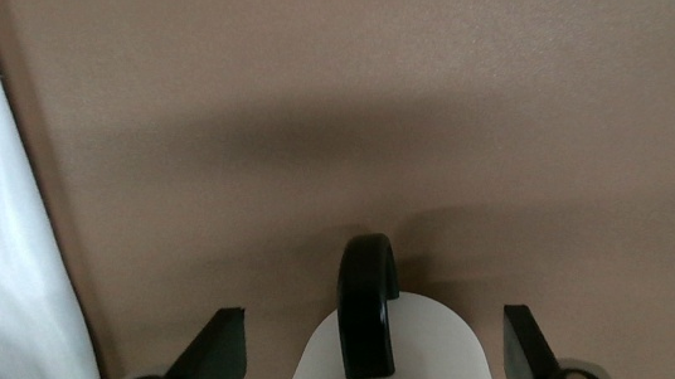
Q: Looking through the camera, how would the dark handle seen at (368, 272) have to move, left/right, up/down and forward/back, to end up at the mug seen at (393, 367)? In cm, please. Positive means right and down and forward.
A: [+0.9, +2.9, -0.8]
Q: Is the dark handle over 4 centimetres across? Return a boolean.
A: false
